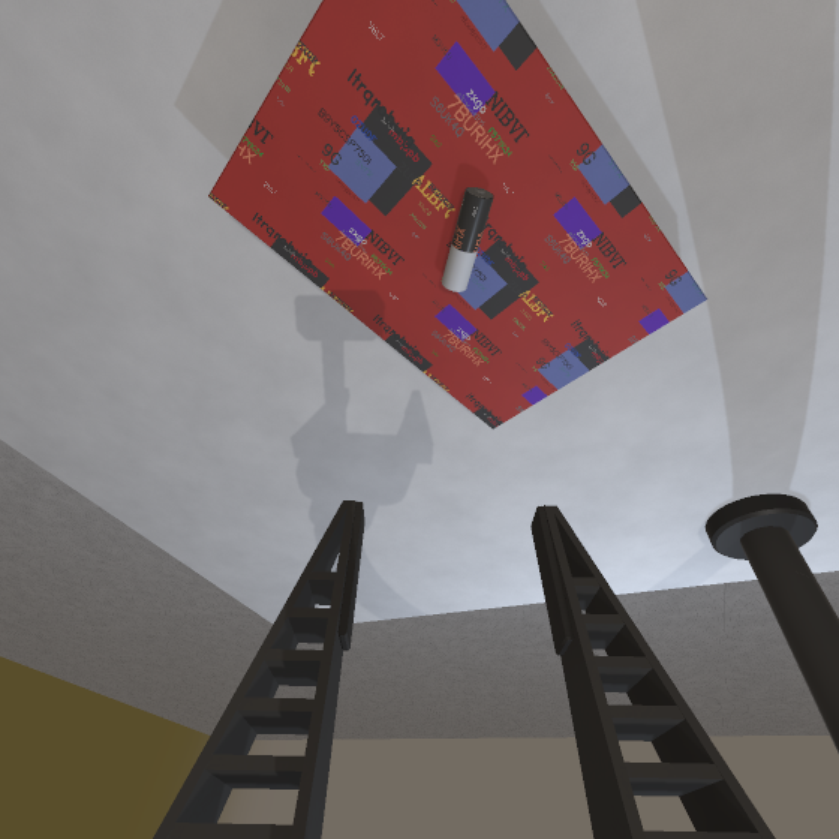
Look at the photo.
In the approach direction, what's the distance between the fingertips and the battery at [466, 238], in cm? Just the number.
15.5
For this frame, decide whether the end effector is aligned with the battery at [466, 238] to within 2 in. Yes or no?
Yes.
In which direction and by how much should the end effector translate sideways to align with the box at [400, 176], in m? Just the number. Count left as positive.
0.019
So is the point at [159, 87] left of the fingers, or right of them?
left
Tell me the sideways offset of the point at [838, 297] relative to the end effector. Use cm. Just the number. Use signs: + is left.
-26.1
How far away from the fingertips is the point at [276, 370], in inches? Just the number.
11.3
